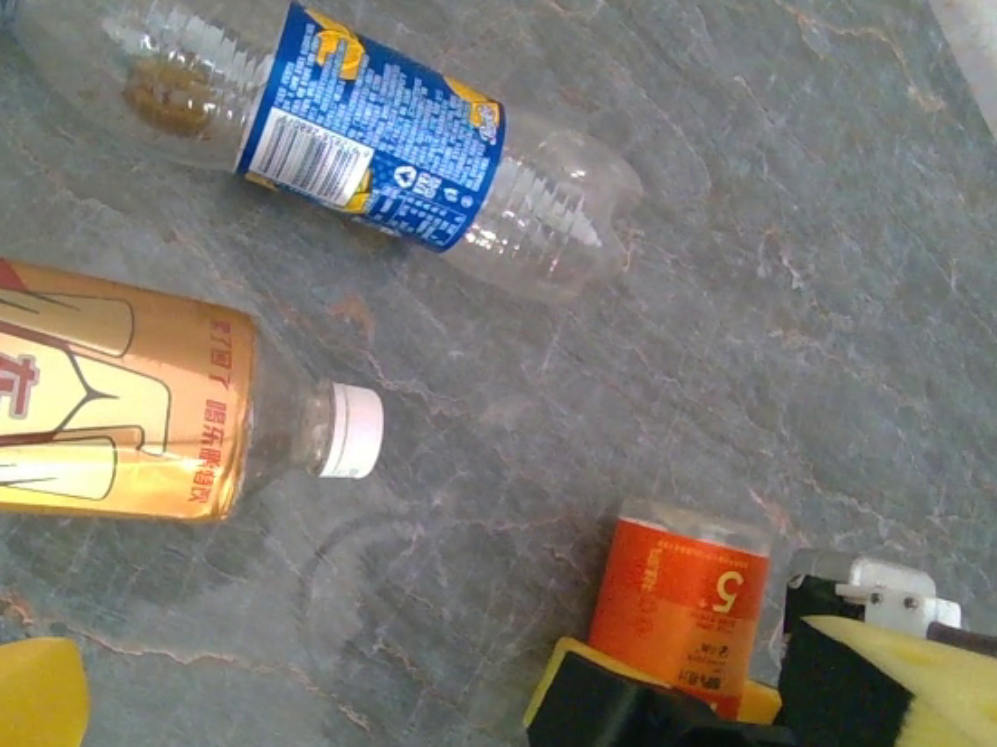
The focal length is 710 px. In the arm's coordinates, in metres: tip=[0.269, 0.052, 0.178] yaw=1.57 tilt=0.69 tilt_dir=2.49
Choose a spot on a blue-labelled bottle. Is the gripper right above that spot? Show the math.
Blue-labelled bottle: at (187, 56)
Spot straight below the gripper: (217, 529)
Offset right in the image ≈ -0.018 m
Offset up in the image ≈ 0.142 m
Image right, in the arm's axes = (cos(yaw), sin(yaw)) = (cos(1.57), sin(1.57)) = (0.001, 1.000)
Image up, in the arm's axes = (-sin(yaw), cos(yaw)) = (-1.000, 0.001)
Move = offset right × image right + offset up × image up = -0.018 × (0.001, 1.000) + 0.142 × (-1.000, 0.001) = (-0.142, -0.018) m
Goal = tip + move = (0.269, 0.052) + (-0.142, -0.018) = (0.127, 0.034) m
Distance to move = √((-0.142)² + (-0.018)²) = 0.143 m
Lined up (within 0.02 m)? 0.143 ≥ 0.02, so no
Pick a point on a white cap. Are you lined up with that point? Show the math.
White cap: at (355, 444)
Spot straight below the gripper: (217, 529)
Offset right in the image ≈ 0.034 m
Offset up in the image ≈ 0.029 m
Image right, in the arm's axes = (cos(yaw), sin(yaw)) = (cos(1.57), sin(1.57)) = (0.001, 1.000)
Image up, in the arm's axes = (-sin(yaw), cos(yaw)) = (-1.000, 0.001)
Move = offset right × image right + offset up × image up = 0.034 × (0.001, 1.000) + 0.029 × (-1.000, 0.001) = (-0.029, 0.034) m
Goal = tip + move = (0.269, 0.052) + (-0.029, 0.034) = (0.240, 0.086) m
Distance to move = √((-0.029)² + 0.034²) = 0.045 m
Lined up (within 0.02 m)? 0.045 ≥ 0.02, so no
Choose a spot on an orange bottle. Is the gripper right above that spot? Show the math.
Orange bottle: at (681, 590)
Spot straight below the gripper: (217, 529)
Offset right in the image ≈ 0.160 m
Offset up in the image ≈ -0.027 m
Image right, in the arm's axes = (cos(yaw), sin(yaw)) = (cos(1.57), sin(1.57)) = (0.001, 1.000)
Image up, in the arm's axes = (-sin(yaw), cos(yaw)) = (-1.000, 0.001)
Move = offset right × image right + offset up × image up = 0.160 × (0.001, 1.000) + (-0.027) × (-1.000, 0.001) = (0.027, 0.160) m
Goal = tip + move = (0.269, 0.052) + (0.027, 0.160) = (0.296, 0.212) m
Distance to move = √(0.027² + 0.160²) = 0.162 m
Lined up (within 0.02 m)? 0.162 ≥ 0.02, so no
